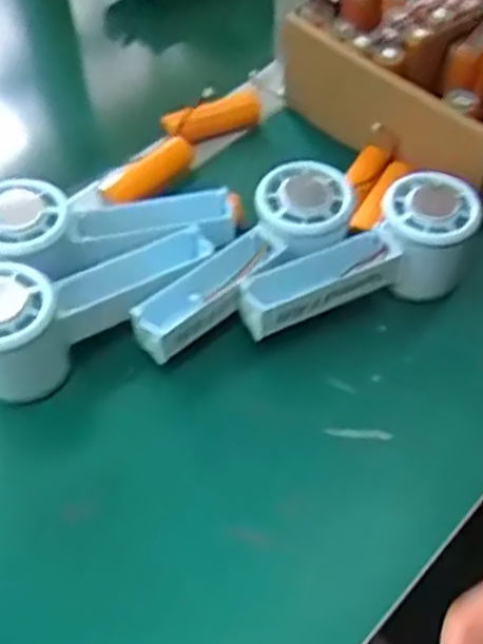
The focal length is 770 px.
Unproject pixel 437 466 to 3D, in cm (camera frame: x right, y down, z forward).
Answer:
(11.2, 8.3, 42.6)

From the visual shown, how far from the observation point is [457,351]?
1.518 ft

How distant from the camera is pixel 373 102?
534 mm

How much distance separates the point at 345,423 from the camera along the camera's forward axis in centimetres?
43.6

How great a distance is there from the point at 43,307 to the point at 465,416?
24.5 centimetres

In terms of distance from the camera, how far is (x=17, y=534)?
0.415m

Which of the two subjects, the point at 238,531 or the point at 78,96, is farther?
the point at 78,96

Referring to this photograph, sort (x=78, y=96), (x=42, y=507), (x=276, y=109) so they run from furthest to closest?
(x=78, y=96)
(x=276, y=109)
(x=42, y=507)

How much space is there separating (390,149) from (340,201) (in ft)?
0.345

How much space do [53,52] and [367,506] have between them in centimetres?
72.3

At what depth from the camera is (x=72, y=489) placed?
0.427 meters

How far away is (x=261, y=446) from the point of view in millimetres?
433

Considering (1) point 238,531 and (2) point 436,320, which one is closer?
(1) point 238,531

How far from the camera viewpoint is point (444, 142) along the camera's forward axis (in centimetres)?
51.0

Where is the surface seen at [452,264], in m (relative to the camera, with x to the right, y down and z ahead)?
(0.127, -0.033, 0.459)

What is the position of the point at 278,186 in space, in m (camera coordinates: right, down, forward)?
(0.024, -0.080, 0.478)

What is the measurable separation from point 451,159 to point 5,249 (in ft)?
0.938

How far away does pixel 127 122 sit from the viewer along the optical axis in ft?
3.414

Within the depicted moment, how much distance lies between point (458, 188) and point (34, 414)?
28.3 cm

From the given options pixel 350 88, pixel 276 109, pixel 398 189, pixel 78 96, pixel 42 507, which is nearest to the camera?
pixel 42 507

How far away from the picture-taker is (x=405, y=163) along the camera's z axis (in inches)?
21.43

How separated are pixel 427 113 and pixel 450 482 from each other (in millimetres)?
237

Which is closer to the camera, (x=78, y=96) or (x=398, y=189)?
(x=398, y=189)
